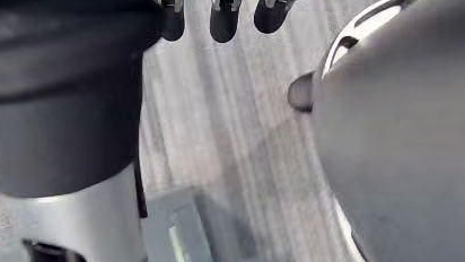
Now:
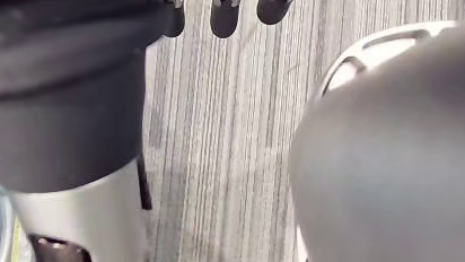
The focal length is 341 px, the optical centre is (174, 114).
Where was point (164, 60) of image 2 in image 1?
[224, 157]
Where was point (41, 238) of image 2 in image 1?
on the gripper
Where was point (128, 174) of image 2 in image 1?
on the gripper
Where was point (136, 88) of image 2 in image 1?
on the gripper
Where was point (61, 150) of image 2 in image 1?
on the gripper
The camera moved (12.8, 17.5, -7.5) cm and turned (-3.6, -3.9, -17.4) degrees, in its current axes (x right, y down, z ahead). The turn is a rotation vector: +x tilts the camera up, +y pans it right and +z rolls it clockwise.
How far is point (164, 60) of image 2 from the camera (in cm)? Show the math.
Match in image 1: (224, 157)
Lens distortion: small
Without the rotation = (224, 157) rotated by (3.6, 3.9, 17.4) degrees = (235, 153)
Parallax in y = 153 − 60 = 93 px
Pixels from centre = 153 − 114 = 39 px
Depth = (focal length × move down − pixels from centre × move ahead) / parallax = (341 × 17.5 − 39 × (-7.5)) / 93 = (5967.5 − (-292.5)) / 93 = 6260 / 93 = 67.3 cm
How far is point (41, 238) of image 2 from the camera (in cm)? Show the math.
Match in image 1: it moves with the camera, so can't triangulate
Depth ≈ 6.1 cm
